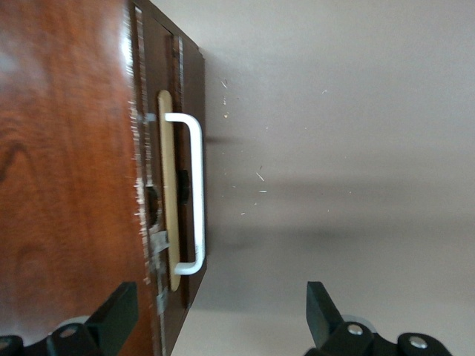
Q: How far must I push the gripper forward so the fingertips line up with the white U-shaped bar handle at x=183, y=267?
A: Close to 5.0in.
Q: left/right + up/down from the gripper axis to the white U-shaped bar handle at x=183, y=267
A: It's 1.9in to the left and 1.4in down in the gripper's frame.
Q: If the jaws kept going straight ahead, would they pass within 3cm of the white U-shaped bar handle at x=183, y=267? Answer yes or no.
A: No
